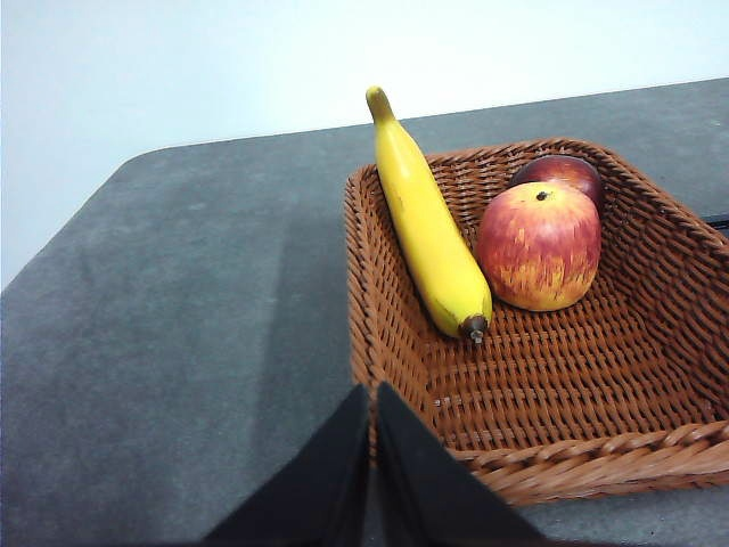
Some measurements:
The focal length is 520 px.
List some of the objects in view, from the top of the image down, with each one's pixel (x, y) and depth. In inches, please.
1. red apple: [576, 172], 13.1 in
2. red apple: [539, 244], 11.0 in
3. yellow banana: [448, 277], 11.0 in
4. brown wicker basket: [624, 388], 10.1 in

